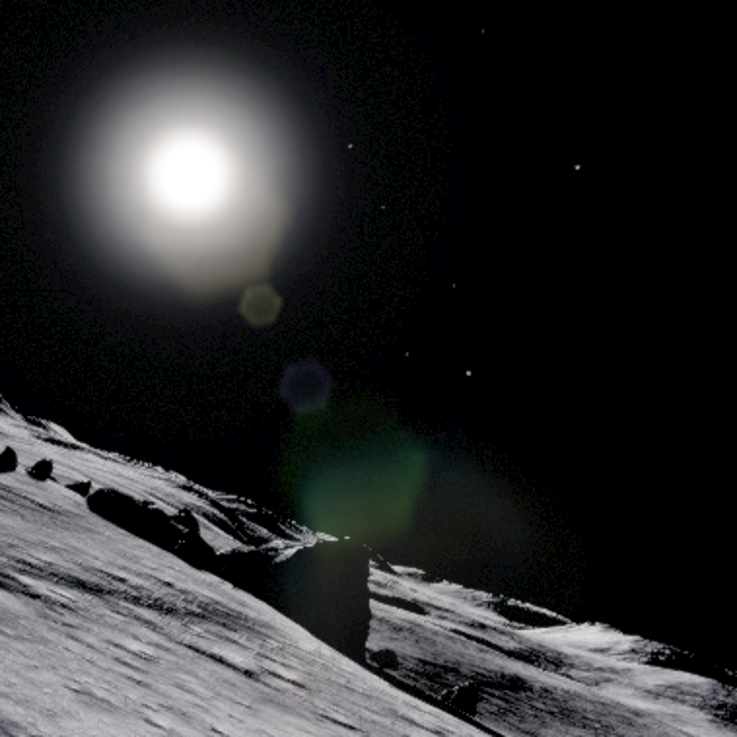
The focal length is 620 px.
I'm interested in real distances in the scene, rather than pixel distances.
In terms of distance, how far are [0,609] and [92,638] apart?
7.10ft

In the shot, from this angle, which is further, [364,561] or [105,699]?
[364,561]

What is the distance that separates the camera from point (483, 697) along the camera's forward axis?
212 feet

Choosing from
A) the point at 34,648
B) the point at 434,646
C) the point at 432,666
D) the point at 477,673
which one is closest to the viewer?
the point at 34,648

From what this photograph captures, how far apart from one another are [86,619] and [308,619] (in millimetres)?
22647

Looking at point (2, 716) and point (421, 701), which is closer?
point (2, 716)

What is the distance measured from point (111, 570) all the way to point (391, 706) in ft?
36.6

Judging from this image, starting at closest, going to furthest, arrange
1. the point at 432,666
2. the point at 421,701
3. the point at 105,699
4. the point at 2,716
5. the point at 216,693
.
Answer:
1. the point at 2,716
2. the point at 105,699
3. the point at 216,693
4. the point at 421,701
5. the point at 432,666

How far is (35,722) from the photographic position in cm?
884

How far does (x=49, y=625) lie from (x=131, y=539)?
809 inches

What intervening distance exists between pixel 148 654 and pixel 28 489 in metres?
25.1

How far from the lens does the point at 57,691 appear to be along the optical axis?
10.3m

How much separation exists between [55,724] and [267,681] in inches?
340

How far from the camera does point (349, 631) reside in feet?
124

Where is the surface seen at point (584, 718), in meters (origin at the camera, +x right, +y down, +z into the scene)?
(21.61, 36.57, 70.84)

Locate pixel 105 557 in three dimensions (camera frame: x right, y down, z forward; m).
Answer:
(-11.16, 7.96, 25.10)

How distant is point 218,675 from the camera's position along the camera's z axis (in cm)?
1553

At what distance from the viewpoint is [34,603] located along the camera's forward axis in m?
14.6

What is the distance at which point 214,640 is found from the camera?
18.9 m

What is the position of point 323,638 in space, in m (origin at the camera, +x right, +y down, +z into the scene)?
(-2.72, 14.49, 33.96)

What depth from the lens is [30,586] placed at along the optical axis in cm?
1607

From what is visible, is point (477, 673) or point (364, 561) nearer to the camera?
point (364, 561)

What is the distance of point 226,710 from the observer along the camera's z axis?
43.3 feet
